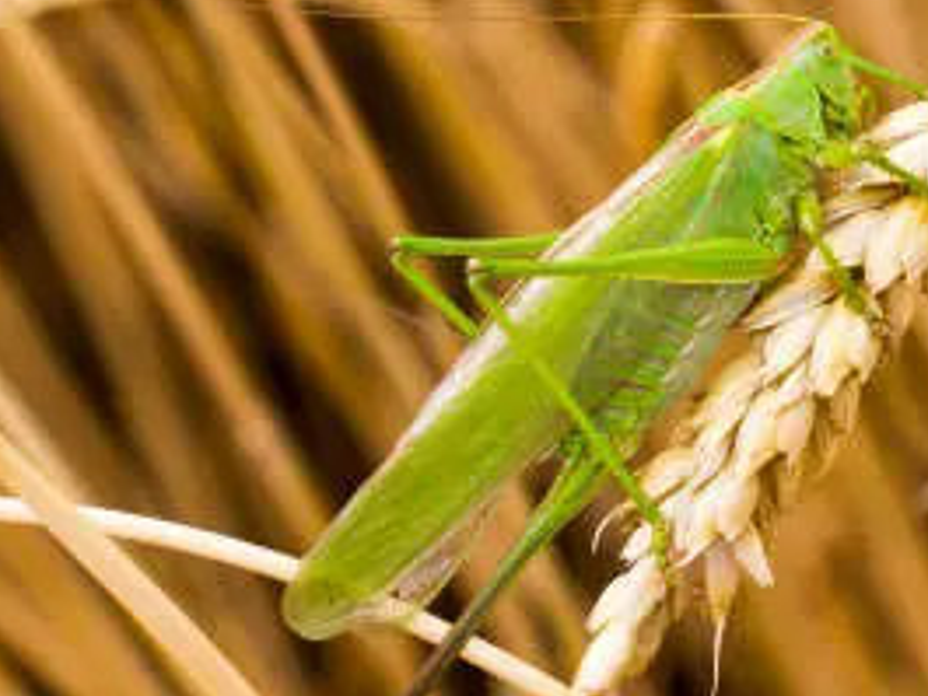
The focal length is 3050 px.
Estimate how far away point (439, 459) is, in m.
0.218
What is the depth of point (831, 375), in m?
0.185
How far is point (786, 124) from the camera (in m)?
0.233
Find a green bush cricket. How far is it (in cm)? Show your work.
Position in the image: (586, 341)
Edge pixels: (320, 634), (852, 54)
Span in the image = sqrt((852 - 320)^2 + (634 - 54)^2) = 787 px
Actual span ≈ 5.8 cm
Distance = focal length * actual span / span in the image = 3050 * 5.8 / 787 = 22.5 cm
